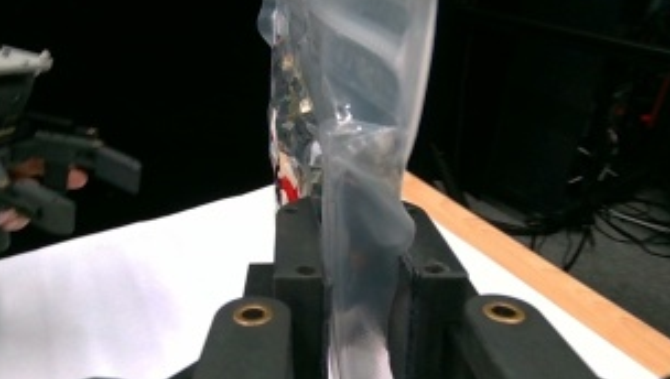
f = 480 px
Checking: how far is the bag from my camera right now? Give it in inches. Roughly is fine. Leave out the unit. Don't guess: give "None" if it isn't shown.
3
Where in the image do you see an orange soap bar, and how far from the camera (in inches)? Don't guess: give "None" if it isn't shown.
None
